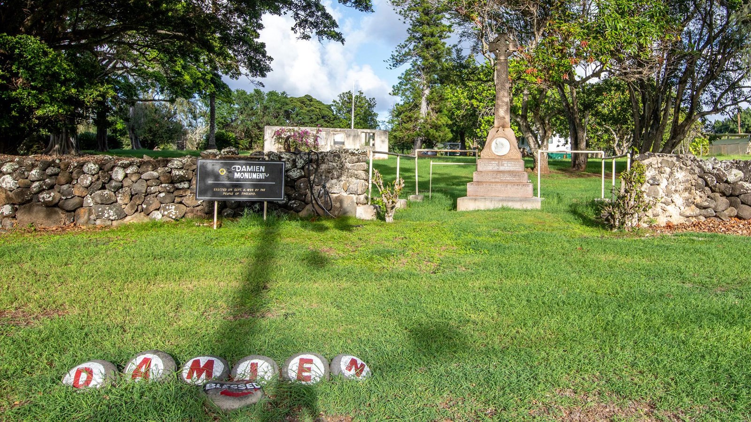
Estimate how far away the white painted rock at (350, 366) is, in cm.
339.8
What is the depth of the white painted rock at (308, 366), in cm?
335.7
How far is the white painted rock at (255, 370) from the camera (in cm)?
334.6
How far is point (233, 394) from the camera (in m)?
3.068
